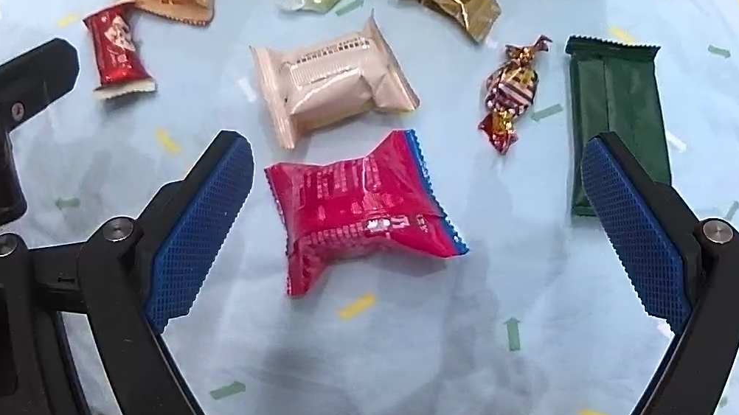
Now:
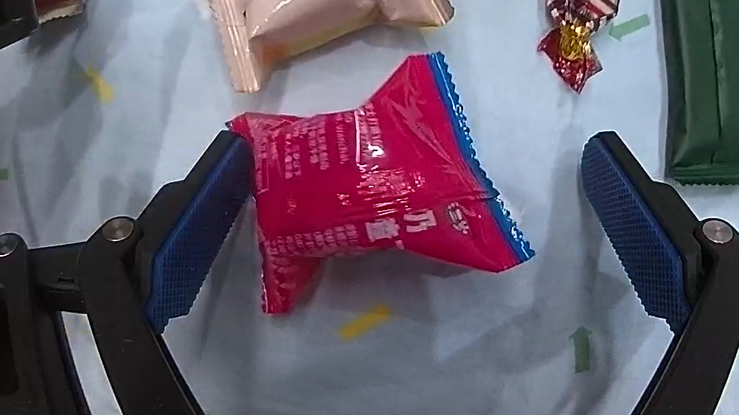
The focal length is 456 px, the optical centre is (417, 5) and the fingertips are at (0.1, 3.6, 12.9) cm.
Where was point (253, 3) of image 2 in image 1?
[292, 93]
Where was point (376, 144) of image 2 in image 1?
[375, 178]
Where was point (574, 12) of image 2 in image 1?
[501, 103]
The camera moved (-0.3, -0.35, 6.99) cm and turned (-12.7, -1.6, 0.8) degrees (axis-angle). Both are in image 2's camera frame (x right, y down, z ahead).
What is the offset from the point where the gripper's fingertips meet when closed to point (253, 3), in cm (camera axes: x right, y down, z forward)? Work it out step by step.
Match in image 1: (292, 93)
Lens distortion: small
With the camera's turn undone = (292, 93) rotated by (12.7, 1.6, -0.8) degrees = (308, -8)
Parallax in x = 308 - 253 = 55 px
Pixels from centre = 308 - 417 = -109 px
Depth = (focal length · move right - pixels from centre · move ahead) / parallax = (456 · (-0.3) - (-109) · 6.99) / 55 = (-136.8 - (-761.91)) / 55 = 625.11 / 55 = 11.4 cm
Right of the camera ≈ -4.3 cm
Down from the camera ≈ -0.1 cm
From the fingertips = (right, down, depth) - fingertips = (-4.3, -0.1, 11.4) - (0.1, 3.6, 12.9) = (-4.4, -3.7, -1.5) cm
Between the fingers? no
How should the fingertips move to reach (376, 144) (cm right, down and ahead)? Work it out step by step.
Match in image 1: (375, 178)
Lens distortion: too large to triangulate
Depth by eye ≈ 9.2 cm
Right of the camera = (x - centre x) · depth / focal length = (376 - 417) · 9.2 / 456 = -0.8 cm
Down from the camera = (y - centre y) · depth / focal length = (144 - 5) · 9.2 / 456 = 2.8 cm
From the fingertips = (right, down, depth) - fingertips = (-0.8, 2.8, 9.2) - (0.1, 3.6, 12.9) = (-0.9, -0.8, -3.7) cm
Between the fingers? maybe
